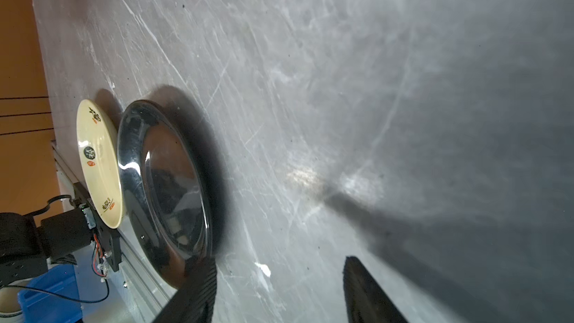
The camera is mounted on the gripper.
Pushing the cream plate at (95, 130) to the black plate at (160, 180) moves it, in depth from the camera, closer
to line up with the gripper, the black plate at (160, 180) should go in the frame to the right.
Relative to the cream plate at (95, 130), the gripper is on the right.
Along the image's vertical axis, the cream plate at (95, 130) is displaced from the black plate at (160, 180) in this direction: up.
